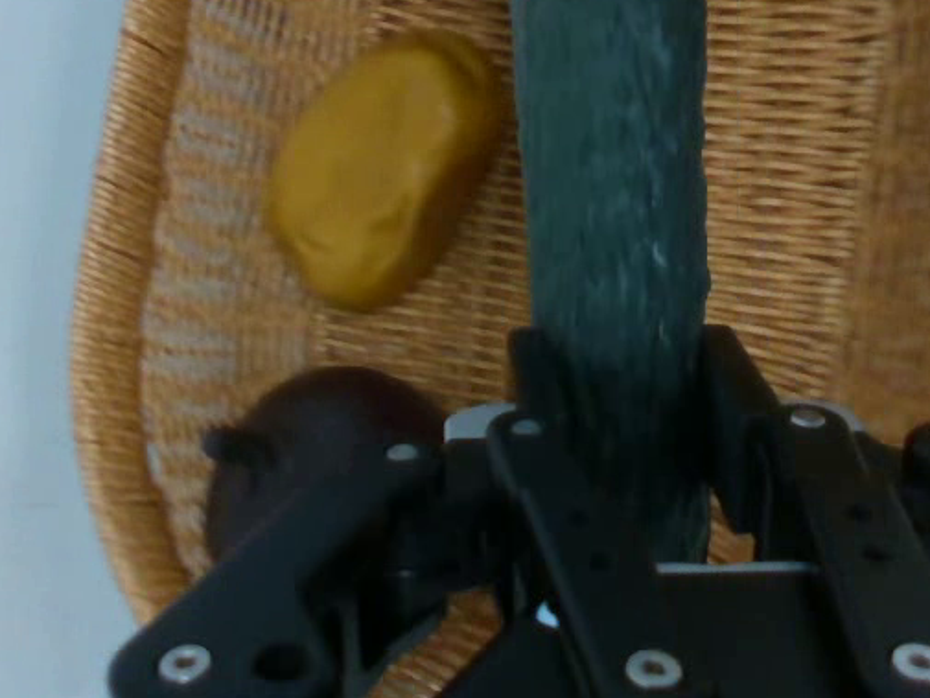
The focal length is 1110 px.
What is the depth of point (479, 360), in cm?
31.9
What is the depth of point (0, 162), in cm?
38.7
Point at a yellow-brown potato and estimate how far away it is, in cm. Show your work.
Position in the image: (383, 174)
Edge pixels: (314, 295), (449, 31)
Apparent span = √((449 - 314)² + (295 - 31)²) = 297 px
True span ≈ 8.3 cm
Depth = focal length · true span / apparent span = 1110 · 8.3 / 297 = 31.0 cm
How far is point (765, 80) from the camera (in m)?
0.295
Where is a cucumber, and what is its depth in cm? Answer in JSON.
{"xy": [612, 139], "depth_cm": 17.6}
